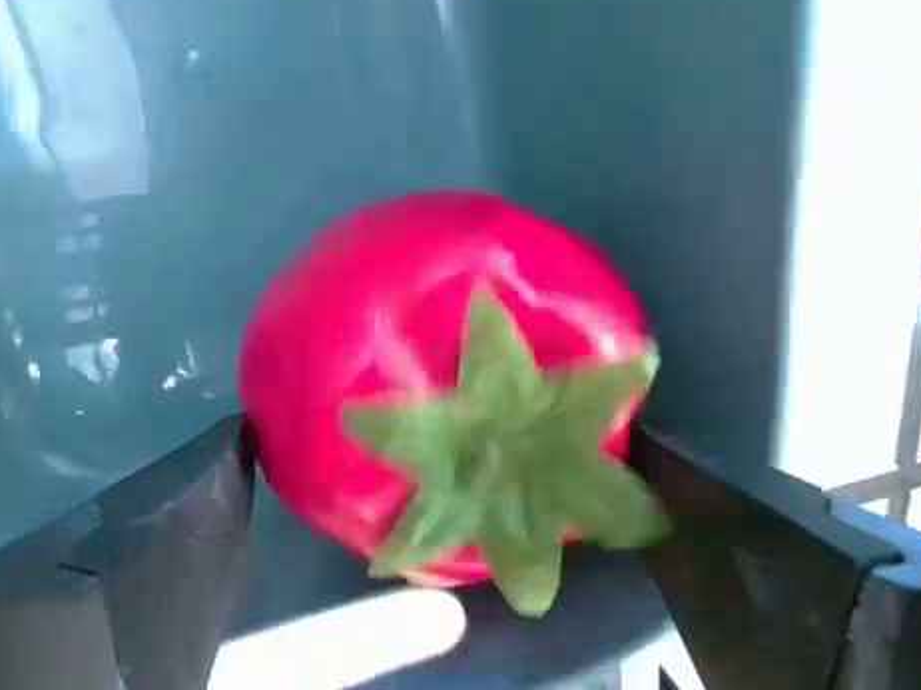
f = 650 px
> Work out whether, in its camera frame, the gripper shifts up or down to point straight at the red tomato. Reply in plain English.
Looks like up.
